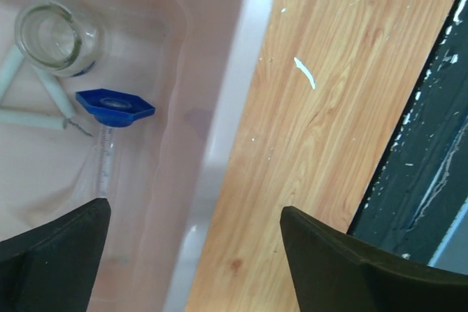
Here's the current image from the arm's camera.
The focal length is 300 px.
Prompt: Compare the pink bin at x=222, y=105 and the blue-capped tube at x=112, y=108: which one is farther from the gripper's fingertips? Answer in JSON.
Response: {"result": "blue-capped tube"}

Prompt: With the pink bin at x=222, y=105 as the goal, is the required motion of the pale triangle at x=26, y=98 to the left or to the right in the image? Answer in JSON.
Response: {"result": "right"}

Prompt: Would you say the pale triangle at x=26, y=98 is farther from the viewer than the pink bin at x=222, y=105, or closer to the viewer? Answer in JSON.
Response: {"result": "farther"}

